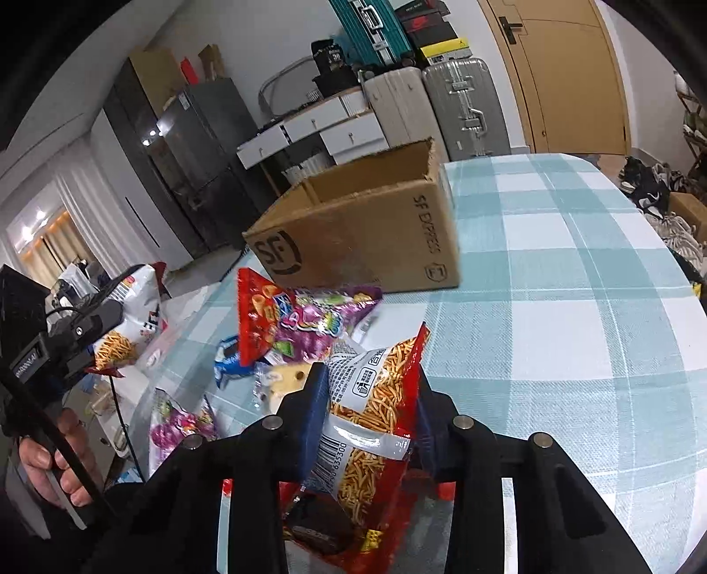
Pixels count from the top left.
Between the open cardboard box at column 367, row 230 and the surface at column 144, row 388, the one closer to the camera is the open cardboard box at column 367, row 230.
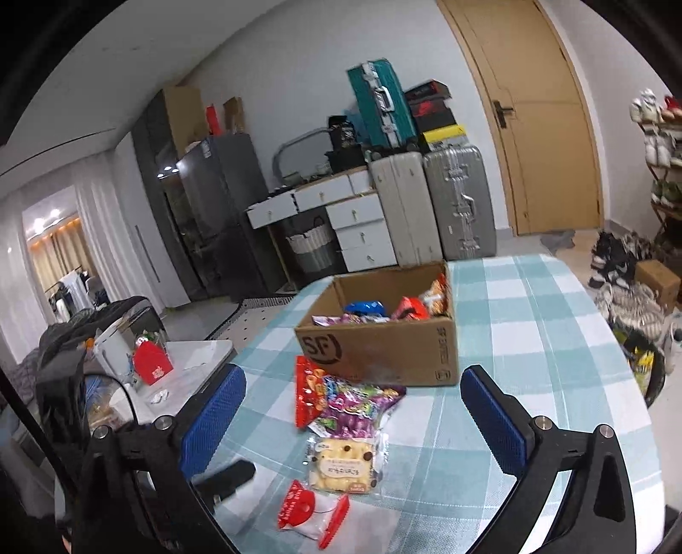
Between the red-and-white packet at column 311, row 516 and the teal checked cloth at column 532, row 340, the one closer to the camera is the red-and-white packet.
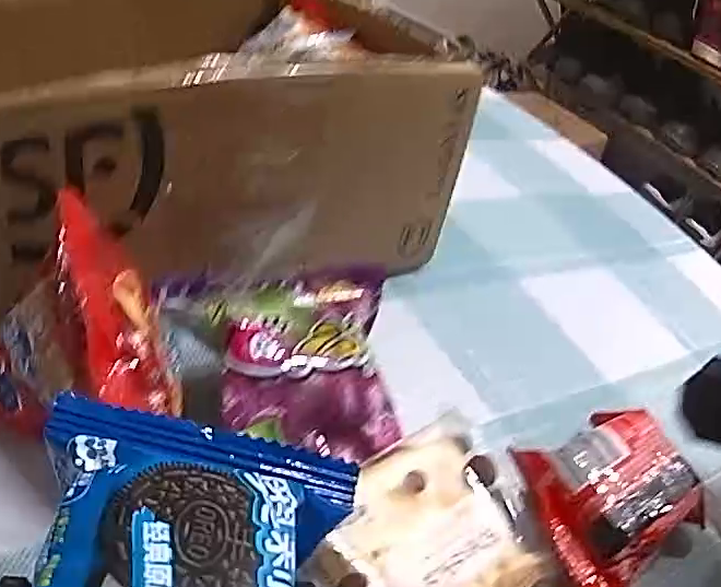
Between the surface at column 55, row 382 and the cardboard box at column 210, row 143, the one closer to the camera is the surface at column 55, row 382.
